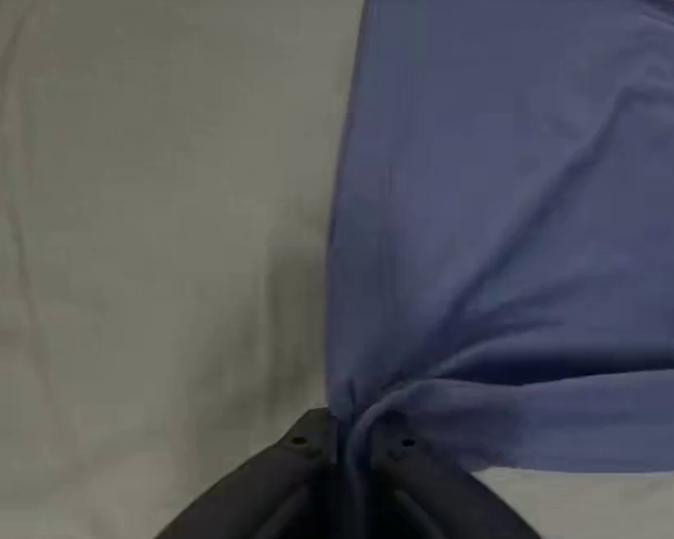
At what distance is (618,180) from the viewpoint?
212mm

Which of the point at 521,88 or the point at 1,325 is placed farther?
the point at 521,88

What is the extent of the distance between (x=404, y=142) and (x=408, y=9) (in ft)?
0.427

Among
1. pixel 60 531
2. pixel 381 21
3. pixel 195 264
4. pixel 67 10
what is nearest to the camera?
pixel 60 531

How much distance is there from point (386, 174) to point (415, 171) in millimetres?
15

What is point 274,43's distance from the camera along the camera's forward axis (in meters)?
0.294

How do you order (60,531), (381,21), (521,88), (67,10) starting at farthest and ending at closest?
(67,10), (381,21), (521,88), (60,531)

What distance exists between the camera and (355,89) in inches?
10.01

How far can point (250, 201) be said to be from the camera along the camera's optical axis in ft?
0.746

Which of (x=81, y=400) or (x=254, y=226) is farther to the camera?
(x=254, y=226)

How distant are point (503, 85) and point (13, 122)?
329mm

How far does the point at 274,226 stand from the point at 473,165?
10.1cm

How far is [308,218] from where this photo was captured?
8.71 inches

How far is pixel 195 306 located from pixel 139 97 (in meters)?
0.158

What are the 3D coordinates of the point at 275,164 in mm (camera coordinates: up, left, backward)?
(55, 32, -239)

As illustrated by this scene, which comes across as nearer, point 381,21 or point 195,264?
point 195,264

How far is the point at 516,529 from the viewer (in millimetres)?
66

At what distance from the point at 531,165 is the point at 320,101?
12.6cm

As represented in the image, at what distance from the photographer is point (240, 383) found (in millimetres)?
184

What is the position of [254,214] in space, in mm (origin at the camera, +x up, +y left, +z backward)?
(26, 40, -223)

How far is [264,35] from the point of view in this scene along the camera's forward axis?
29.9cm

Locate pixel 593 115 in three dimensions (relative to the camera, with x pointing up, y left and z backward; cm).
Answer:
(8.6, -14.7, -23.1)

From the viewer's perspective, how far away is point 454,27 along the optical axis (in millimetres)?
275
